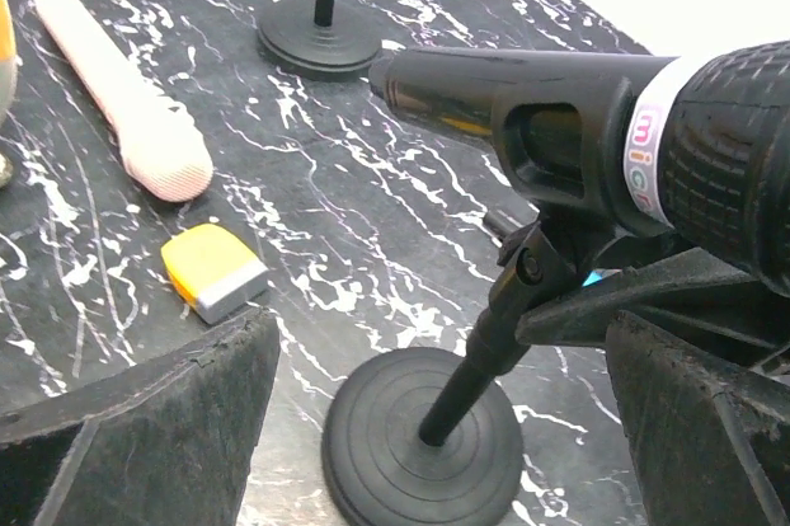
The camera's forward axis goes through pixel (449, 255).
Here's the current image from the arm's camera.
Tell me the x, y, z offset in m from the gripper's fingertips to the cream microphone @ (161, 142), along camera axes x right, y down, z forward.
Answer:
-0.173, -0.086, 0.184
